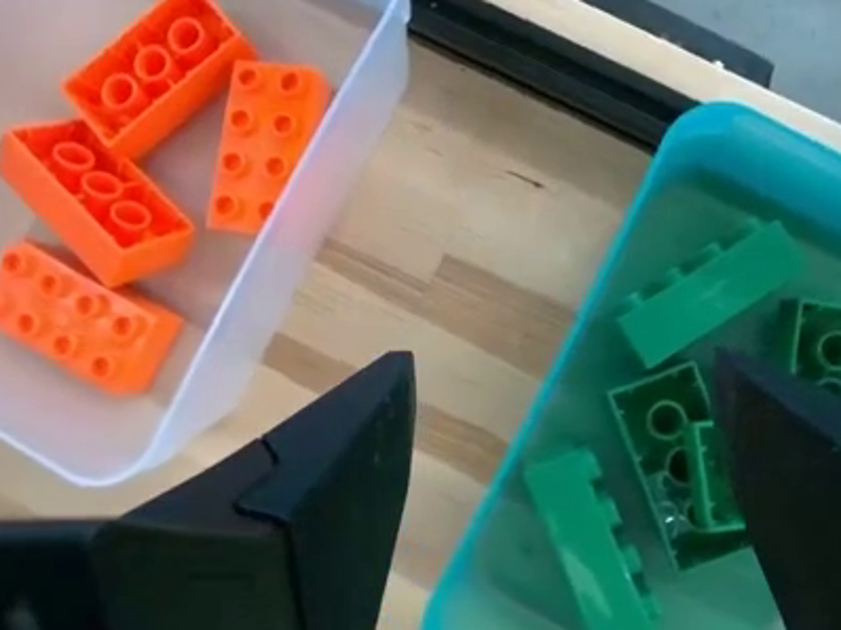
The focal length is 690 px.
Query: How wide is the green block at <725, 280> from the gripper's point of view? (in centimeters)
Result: 2.3 cm
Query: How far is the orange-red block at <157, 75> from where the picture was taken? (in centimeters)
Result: 26.0 cm
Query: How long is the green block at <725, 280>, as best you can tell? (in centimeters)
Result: 6.6 cm
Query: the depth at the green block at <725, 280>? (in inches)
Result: 9.1 in
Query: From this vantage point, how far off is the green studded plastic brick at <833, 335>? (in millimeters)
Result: 231 mm
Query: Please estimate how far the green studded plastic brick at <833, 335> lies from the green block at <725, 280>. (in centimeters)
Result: 4.1 cm
